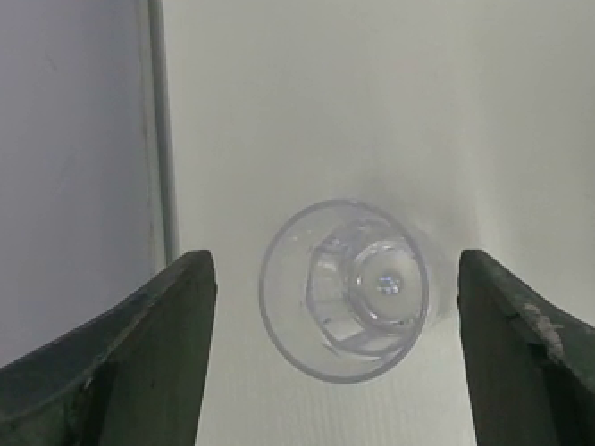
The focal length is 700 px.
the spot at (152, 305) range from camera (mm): 111
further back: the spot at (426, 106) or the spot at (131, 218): spot at (131, 218)
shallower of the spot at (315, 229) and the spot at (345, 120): spot at (315, 229)
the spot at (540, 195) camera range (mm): 371
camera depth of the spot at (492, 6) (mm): 387
